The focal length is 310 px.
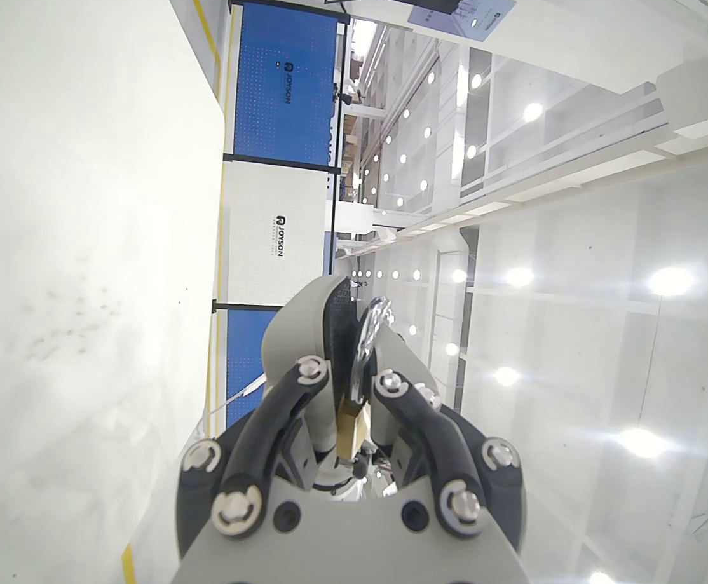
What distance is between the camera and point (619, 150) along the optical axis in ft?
16.223

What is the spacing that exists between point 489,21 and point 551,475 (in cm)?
903.0

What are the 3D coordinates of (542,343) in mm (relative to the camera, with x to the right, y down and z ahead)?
(4800, 1304, 7466)

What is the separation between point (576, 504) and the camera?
250.74 inches

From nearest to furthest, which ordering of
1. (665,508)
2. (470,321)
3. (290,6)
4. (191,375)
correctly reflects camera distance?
(191,375), (290,6), (665,508), (470,321)

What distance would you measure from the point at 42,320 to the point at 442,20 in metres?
3.987

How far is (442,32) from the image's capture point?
121.98 inches

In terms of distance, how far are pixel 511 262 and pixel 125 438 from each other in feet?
30.915

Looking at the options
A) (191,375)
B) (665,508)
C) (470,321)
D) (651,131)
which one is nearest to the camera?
(191,375)

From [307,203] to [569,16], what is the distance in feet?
10.126

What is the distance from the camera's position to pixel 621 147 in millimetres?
4911

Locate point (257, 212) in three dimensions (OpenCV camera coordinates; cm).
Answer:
(-96.0, -79.2, 306.2)

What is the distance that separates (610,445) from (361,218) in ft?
30.766

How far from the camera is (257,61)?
2.896 meters

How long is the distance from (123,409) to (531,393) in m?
9.197

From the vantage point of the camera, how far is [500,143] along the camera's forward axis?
27.266ft

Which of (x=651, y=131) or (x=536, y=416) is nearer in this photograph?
(x=651, y=131)

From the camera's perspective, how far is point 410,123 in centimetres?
1093.7

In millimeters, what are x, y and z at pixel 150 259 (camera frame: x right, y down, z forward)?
(-222, -36, 329)

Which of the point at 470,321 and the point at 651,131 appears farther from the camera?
the point at 470,321

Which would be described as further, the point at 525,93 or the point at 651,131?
the point at 525,93

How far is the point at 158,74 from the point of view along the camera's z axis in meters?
0.307

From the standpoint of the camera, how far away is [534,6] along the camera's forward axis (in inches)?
104.28
